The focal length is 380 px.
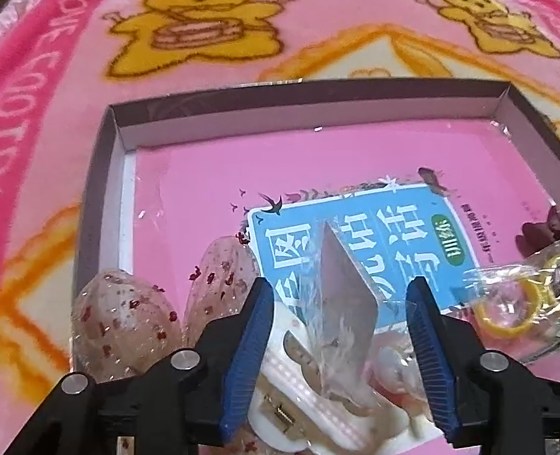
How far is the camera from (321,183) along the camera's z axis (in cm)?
22.8

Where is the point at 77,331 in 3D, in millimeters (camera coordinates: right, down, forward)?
(-80, 41, 130)

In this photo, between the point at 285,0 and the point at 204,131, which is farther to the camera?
the point at 285,0

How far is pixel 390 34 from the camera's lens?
33.7 cm

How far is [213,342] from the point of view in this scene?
9.2 cm

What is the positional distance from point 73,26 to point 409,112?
355 mm

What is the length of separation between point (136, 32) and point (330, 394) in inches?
13.72

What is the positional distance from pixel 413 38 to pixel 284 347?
336 mm

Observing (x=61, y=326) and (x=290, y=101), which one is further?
(x=290, y=101)

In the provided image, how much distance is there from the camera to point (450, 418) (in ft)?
0.212

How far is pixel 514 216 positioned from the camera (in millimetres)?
218

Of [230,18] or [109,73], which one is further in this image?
[230,18]

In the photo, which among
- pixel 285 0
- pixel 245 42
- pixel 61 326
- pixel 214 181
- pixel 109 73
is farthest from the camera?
pixel 285 0

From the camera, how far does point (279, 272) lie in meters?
0.193

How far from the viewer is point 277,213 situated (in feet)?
0.702

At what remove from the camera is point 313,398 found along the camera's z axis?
0.131 meters

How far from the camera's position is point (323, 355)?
0.141 metres

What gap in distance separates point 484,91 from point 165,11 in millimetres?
319

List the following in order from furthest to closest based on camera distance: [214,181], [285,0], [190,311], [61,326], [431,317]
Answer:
[285,0]
[214,181]
[61,326]
[190,311]
[431,317]

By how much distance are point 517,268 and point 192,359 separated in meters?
0.169

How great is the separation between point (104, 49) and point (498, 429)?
380 millimetres

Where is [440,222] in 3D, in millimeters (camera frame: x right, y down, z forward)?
(94, -2, 211)

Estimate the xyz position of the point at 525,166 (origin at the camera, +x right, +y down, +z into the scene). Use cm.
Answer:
(18.7, -4.5, 24.6)
